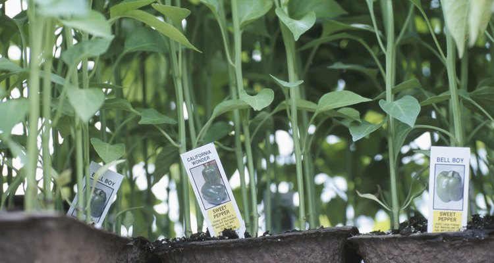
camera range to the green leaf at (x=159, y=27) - 67.4cm
